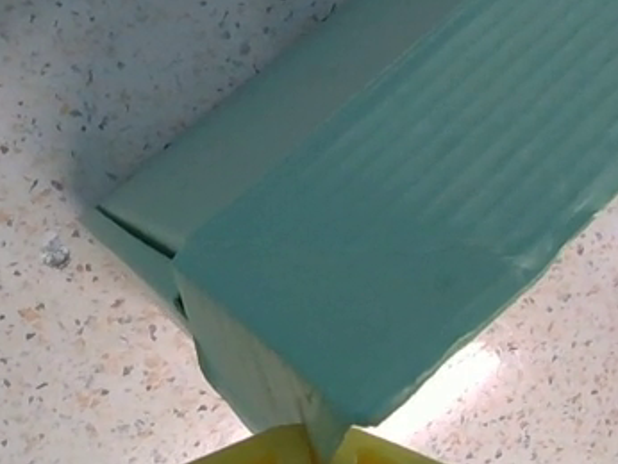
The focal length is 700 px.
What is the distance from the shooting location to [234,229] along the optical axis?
10.3 cm

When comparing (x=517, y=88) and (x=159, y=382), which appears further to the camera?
(x=159, y=382)

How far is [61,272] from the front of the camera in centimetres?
20.1

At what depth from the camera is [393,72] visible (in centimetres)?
11.3

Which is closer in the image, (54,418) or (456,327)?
(456,327)

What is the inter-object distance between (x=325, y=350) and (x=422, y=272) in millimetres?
17

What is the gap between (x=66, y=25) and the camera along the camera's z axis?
7.67 inches

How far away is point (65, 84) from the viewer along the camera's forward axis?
0.644 ft

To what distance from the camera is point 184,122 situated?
209mm

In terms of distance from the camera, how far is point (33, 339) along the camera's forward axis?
0.656 feet

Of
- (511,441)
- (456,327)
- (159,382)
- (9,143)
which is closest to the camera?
(456,327)

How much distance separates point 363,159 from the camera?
4.15 inches

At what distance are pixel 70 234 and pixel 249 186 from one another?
111 millimetres

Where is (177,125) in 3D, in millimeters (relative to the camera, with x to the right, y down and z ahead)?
(-39, -32, 208)

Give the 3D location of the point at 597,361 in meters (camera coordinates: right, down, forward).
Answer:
(0.112, 0.050, 0.271)

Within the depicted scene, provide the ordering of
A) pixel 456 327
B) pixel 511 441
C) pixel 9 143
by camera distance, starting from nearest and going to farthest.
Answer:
pixel 456 327 < pixel 9 143 < pixel 511 441

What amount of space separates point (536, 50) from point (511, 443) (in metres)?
0.189

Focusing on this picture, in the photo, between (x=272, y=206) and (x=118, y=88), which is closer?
(x=272, y=206)

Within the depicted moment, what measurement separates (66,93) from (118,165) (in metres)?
0.025

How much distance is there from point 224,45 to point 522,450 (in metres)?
0.182

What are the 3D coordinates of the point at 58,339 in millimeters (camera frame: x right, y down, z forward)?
(-73, 31, 202)

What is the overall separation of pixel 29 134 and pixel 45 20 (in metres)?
0.033

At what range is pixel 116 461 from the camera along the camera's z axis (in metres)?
0.212
